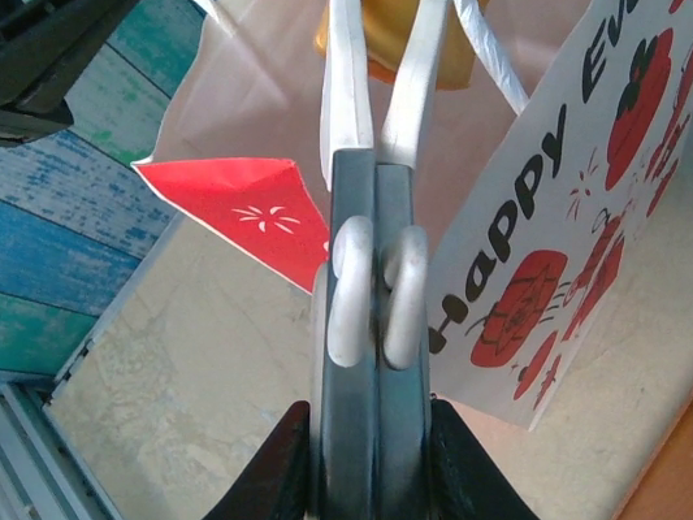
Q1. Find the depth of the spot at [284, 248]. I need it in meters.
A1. ~0.18 m

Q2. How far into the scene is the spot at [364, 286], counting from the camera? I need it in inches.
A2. ~3 in

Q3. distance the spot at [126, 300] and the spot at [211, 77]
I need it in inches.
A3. ~16 in

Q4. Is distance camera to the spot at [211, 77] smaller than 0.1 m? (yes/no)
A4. no

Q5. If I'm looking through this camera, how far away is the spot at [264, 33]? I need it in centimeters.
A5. ~17 cm

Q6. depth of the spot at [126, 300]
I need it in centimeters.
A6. ~51 cm

